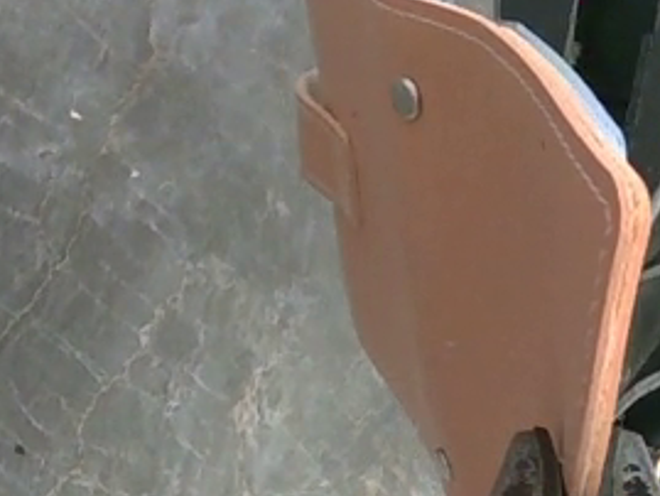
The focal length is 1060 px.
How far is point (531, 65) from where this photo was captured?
0.129 meters

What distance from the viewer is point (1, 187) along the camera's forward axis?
0.321 m

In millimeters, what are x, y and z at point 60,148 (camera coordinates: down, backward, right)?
(-28, -341, -75)

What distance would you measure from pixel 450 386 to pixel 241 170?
0.781 ft

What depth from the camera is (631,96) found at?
8.34 inches

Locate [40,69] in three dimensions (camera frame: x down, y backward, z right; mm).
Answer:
(-52, -348, -82)

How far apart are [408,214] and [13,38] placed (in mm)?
215

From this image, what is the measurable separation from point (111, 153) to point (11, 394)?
0.090 m

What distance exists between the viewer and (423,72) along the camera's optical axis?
0.495 ft

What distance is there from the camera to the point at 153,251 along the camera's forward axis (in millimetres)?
350

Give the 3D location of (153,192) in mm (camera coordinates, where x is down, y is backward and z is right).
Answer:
(-17, -361, -53)

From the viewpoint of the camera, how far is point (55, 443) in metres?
0.298

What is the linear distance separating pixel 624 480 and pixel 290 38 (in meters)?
0.355

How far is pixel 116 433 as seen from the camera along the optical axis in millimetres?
312

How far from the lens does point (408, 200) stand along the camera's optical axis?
16.4cm

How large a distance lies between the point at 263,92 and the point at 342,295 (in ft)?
0.271

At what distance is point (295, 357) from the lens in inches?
14.73
